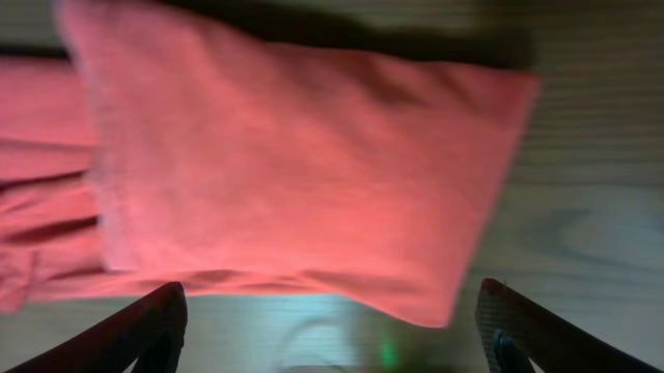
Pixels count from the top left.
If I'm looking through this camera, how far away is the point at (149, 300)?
The point at (149, 300) sits about 8.0 centimeters away.
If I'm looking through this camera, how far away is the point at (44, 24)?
The point at (44, 24) sits about 14.6 centimeters away.
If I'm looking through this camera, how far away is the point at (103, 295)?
The point at (103, 295) sits about 22.3 centimeters away.
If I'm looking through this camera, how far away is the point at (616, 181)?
The point at (616, 181) sits about 18.6 centimeters away.
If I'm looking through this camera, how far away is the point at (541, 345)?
The point at (541, 345) sits about 6.6 centimeters away.
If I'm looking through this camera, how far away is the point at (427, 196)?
The point at (427, 196) sits about 15.2 centimeters away.
